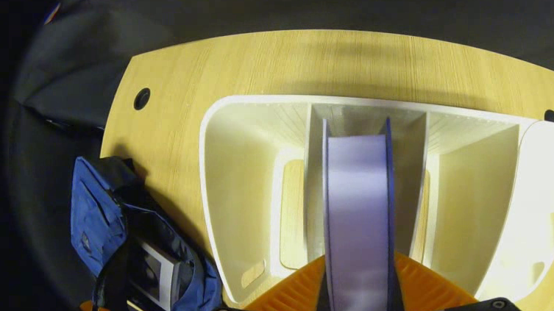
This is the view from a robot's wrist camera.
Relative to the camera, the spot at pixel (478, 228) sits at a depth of 15 cm.
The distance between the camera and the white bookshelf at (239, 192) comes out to 25 cm.
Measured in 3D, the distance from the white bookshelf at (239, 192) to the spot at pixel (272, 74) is 23 cm.
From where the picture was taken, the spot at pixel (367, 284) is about 10 cm away.
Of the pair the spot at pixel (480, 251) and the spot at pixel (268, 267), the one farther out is the spot at pixel (268, 267).
